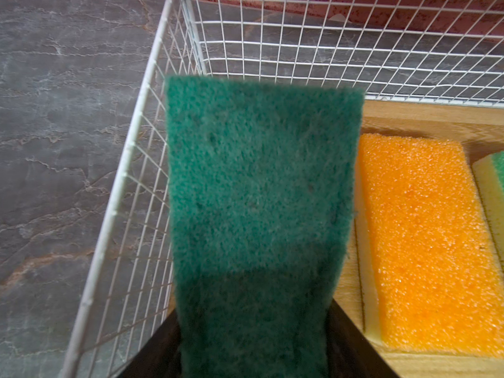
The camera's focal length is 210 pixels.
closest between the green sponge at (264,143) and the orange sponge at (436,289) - The green sponge
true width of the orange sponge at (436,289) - 7.3 cm
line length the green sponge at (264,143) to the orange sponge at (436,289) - 12.0 cm
